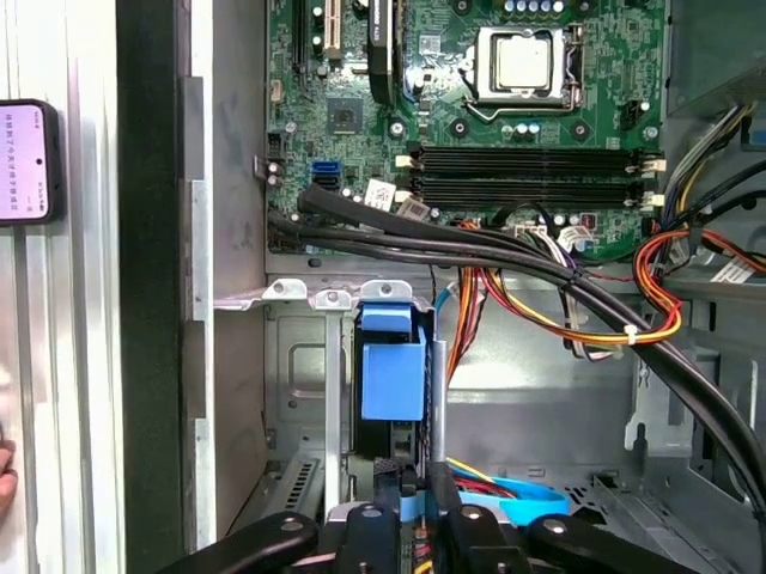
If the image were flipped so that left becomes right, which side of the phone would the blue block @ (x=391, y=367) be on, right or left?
left
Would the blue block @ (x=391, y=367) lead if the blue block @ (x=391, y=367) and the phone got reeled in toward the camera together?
yes
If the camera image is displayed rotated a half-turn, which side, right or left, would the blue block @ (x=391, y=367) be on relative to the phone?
left
